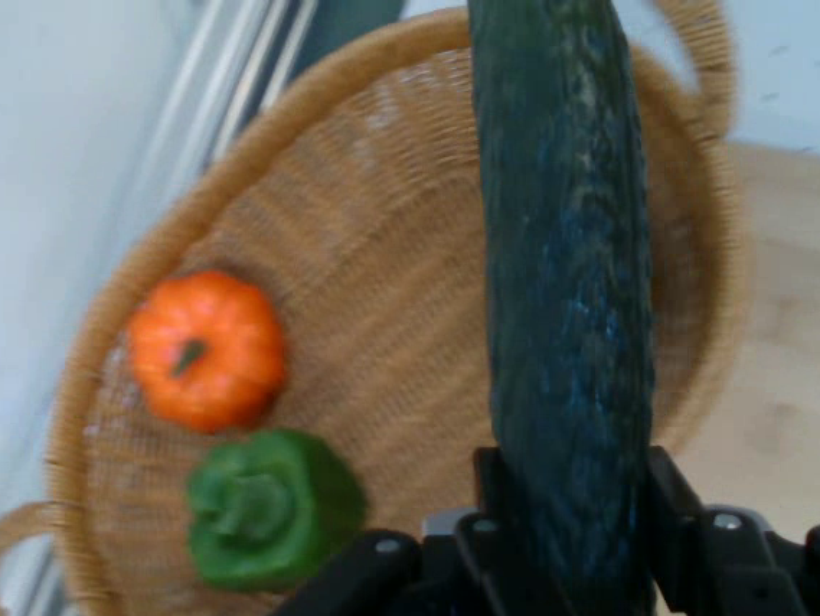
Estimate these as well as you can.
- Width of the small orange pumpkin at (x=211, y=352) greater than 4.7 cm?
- yes
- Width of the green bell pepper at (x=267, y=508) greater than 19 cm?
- no
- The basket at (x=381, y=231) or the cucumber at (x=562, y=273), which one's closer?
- the cucumber
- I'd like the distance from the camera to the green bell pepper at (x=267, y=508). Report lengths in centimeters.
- 38.2 cm
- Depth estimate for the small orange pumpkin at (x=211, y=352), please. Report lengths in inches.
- 16.9 in
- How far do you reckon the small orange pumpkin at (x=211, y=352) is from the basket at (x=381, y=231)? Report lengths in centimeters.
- 11.5 cm
